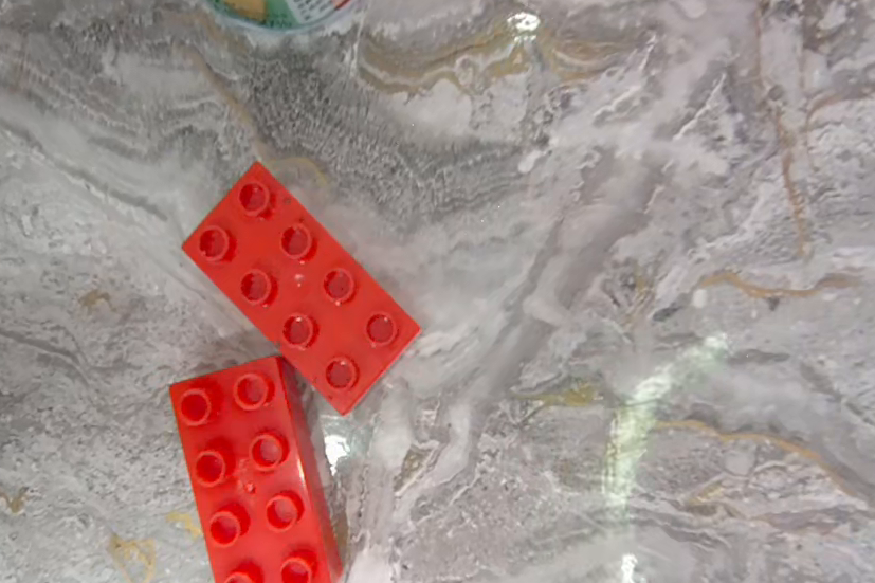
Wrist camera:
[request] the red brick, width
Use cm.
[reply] 3.2
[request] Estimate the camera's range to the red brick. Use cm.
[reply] 19.8
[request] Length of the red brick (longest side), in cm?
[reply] 6.4
